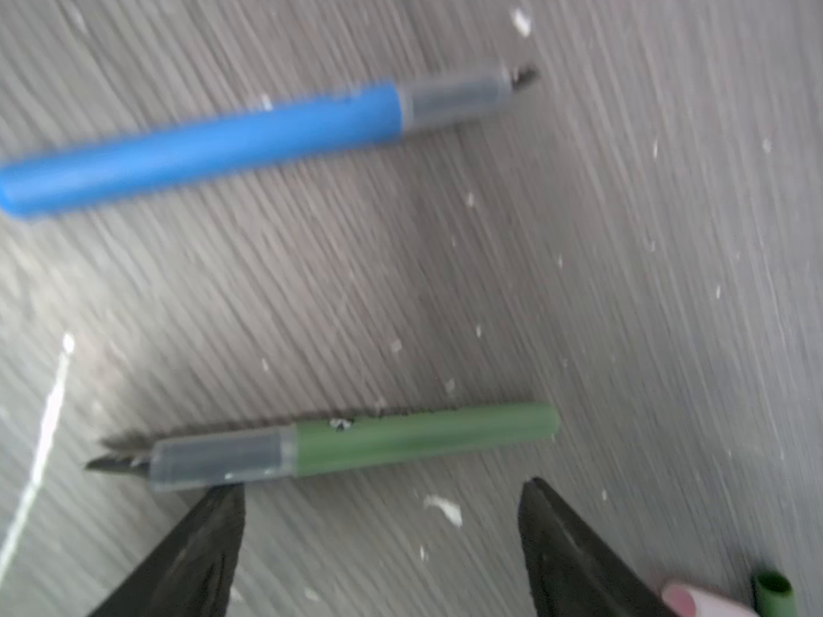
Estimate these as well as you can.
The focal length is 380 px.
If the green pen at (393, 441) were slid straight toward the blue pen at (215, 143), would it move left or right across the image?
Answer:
left
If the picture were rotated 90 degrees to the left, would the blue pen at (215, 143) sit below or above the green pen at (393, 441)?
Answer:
below
